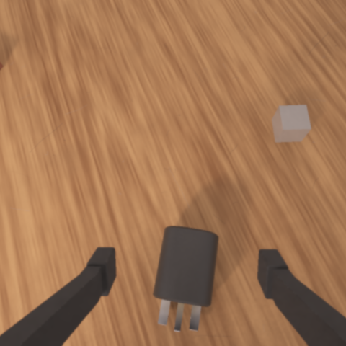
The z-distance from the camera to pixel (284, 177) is 26 cm.
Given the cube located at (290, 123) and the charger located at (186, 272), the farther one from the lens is the cube.
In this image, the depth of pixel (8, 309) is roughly 23 cm.
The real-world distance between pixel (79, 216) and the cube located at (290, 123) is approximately 19 cm.
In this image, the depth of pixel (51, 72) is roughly 31 cm.
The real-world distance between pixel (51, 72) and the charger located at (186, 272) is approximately 24 cm.
